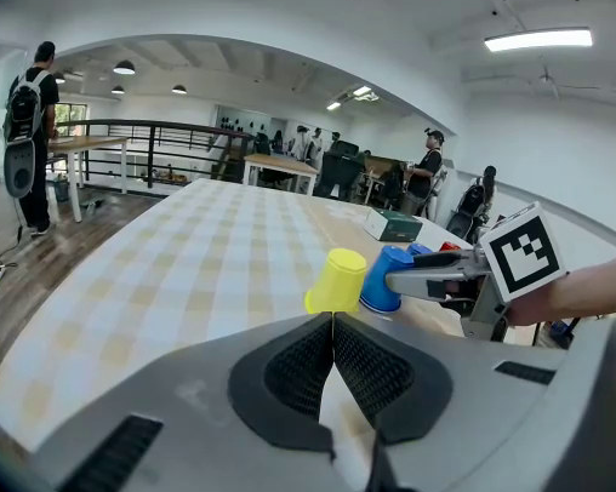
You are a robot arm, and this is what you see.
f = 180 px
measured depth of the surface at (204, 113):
4.19 m
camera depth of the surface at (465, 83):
1.69 m
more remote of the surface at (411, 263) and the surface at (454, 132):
The surface at (454, 132)
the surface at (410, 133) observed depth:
3.49 m
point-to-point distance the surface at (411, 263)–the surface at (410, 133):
4.82 m
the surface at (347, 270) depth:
0.19 m
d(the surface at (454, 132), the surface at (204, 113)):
6.21 m
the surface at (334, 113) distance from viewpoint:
4.70 m
